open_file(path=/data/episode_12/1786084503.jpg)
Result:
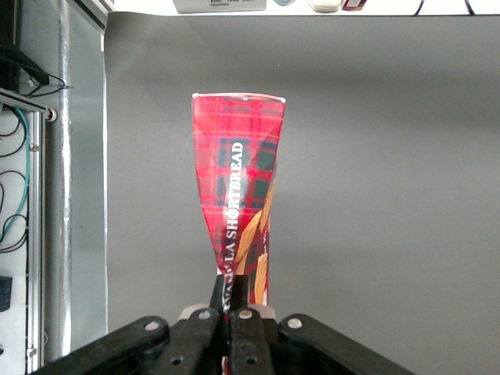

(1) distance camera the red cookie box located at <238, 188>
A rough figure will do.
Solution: Somewhere near 13 cm.
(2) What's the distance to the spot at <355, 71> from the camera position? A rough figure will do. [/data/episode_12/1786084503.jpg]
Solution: It's 55 cm away.
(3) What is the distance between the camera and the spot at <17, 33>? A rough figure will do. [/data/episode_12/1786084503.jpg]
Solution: That's 138 cm.
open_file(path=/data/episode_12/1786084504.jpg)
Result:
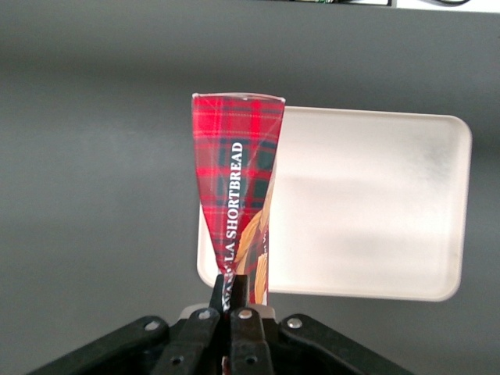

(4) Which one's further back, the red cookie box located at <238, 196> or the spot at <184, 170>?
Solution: Probably the spot at <184, 170>.
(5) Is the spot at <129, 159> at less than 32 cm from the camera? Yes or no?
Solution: No
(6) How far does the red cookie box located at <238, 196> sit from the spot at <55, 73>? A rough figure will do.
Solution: Straight line: 46 cm.
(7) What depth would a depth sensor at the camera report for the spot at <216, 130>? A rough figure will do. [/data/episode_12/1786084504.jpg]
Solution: The spot at <216, 130> sits about 13 cm away.
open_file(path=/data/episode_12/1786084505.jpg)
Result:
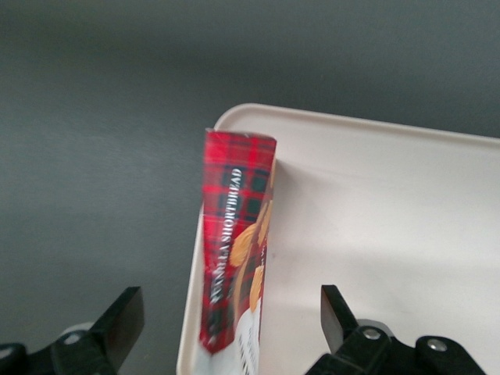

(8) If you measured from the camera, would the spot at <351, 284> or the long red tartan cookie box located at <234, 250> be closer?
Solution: The long red tartan cookie box located at <234, 250> is nearer.
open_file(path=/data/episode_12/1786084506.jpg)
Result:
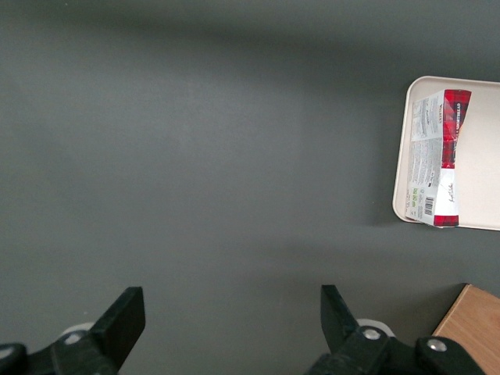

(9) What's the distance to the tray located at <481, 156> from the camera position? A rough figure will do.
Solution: About 56 cm.
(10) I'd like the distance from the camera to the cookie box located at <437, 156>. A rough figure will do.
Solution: I'd say 48 cm.
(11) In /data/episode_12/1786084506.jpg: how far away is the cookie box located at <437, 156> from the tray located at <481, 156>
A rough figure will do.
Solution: My estimate is 15 cm.
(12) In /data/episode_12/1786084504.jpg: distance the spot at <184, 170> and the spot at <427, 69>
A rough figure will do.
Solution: Looks like 38 cm.
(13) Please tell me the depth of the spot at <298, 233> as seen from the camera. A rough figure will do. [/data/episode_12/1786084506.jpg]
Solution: The depth is 57 cm.
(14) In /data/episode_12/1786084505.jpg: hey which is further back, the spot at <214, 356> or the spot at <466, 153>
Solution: Probably the spot at <466, 153>.
